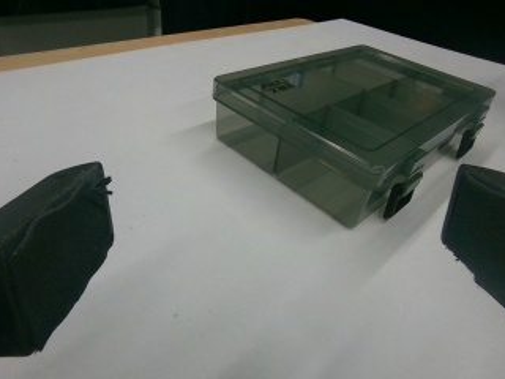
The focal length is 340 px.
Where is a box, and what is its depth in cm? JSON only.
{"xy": [336, 117], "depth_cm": 23.0}
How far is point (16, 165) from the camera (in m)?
0.213
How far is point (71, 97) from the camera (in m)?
0.292
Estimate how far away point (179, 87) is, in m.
0.333
